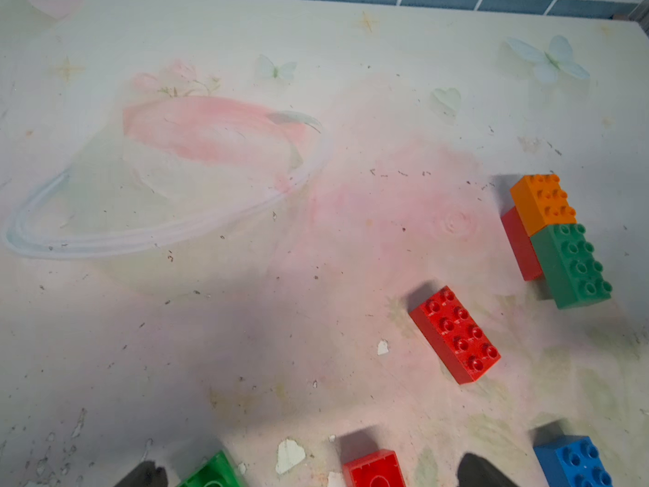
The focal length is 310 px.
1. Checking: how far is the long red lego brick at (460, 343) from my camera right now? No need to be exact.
~9in
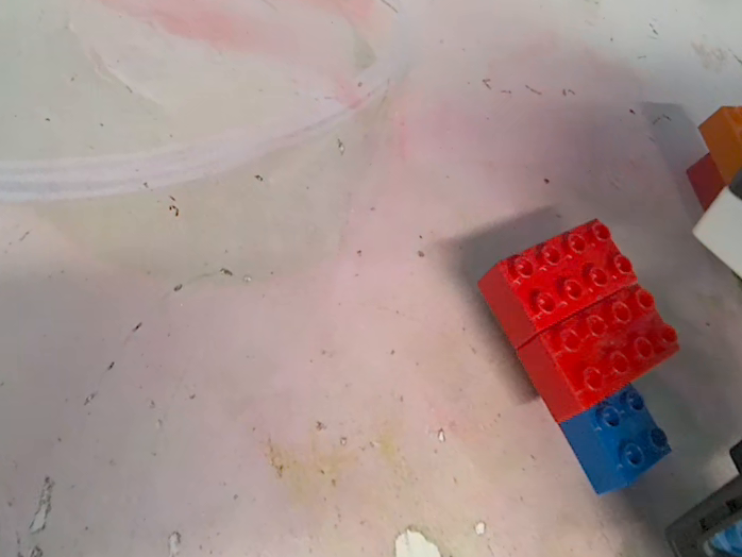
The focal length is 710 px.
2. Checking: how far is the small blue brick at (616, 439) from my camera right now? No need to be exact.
~11in
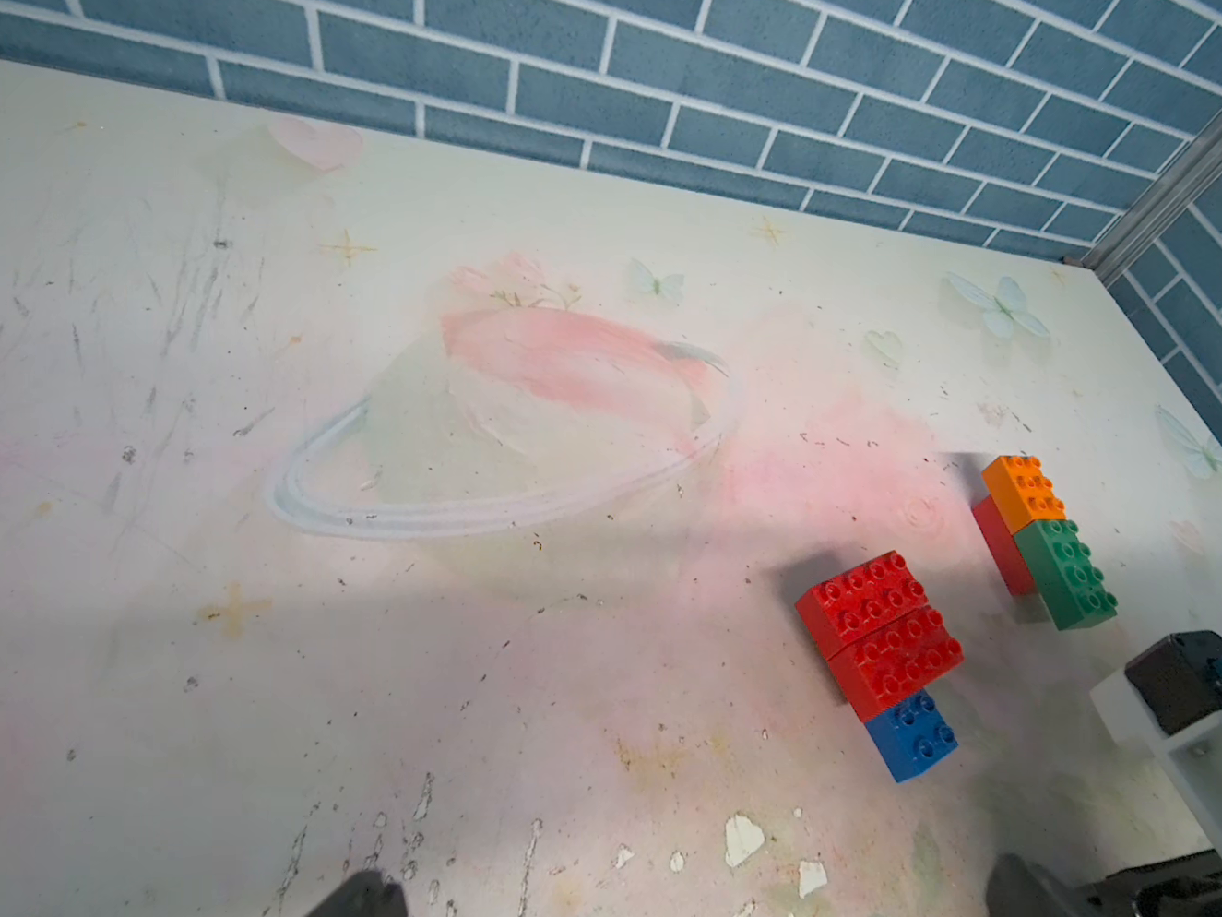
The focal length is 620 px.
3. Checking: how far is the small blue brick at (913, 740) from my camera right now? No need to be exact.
~12in
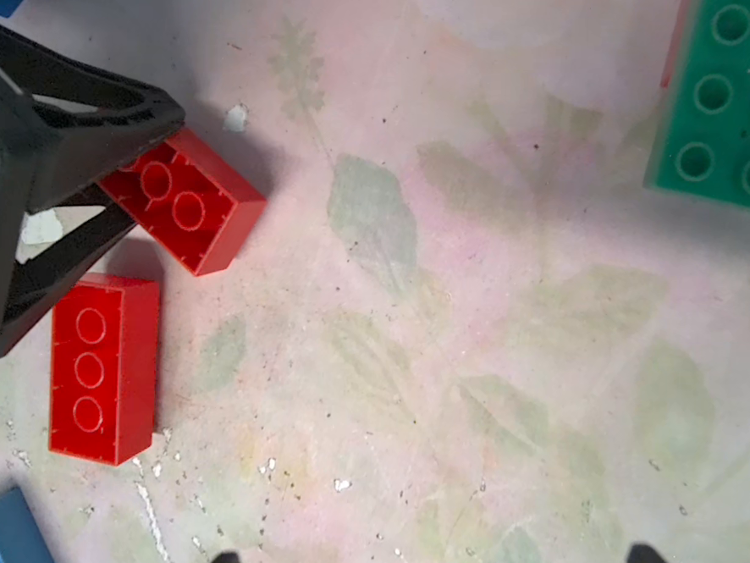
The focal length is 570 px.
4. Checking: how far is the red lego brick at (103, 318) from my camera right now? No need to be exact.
~8in
